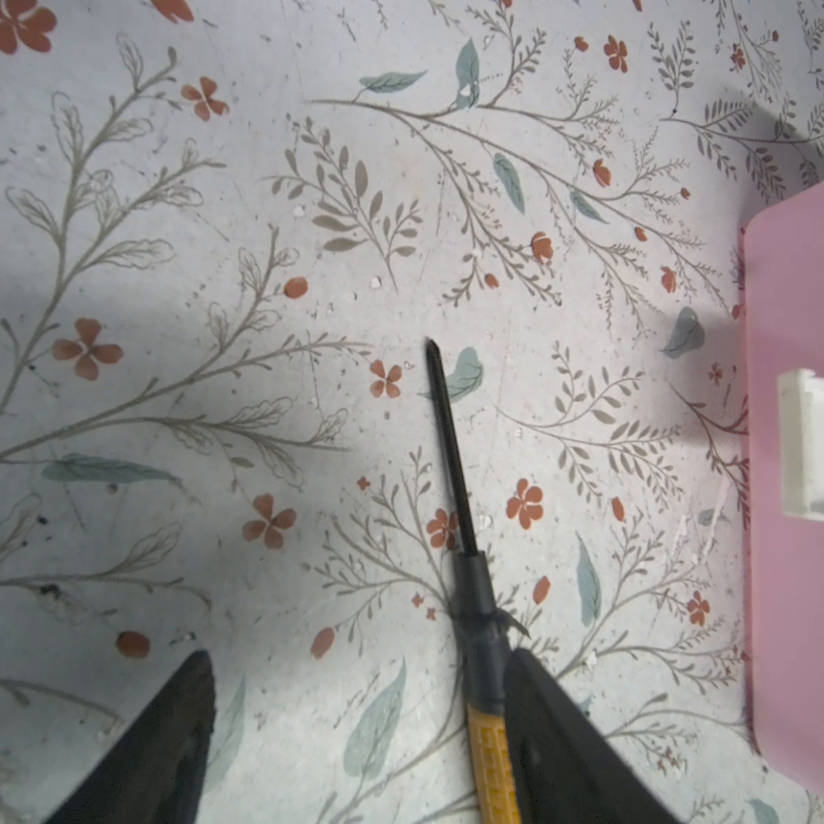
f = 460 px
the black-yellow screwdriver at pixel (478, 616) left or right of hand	right
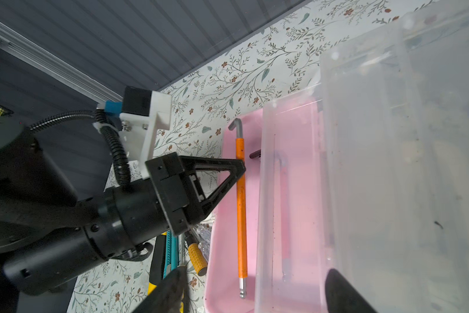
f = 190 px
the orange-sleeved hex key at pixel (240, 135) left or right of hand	left
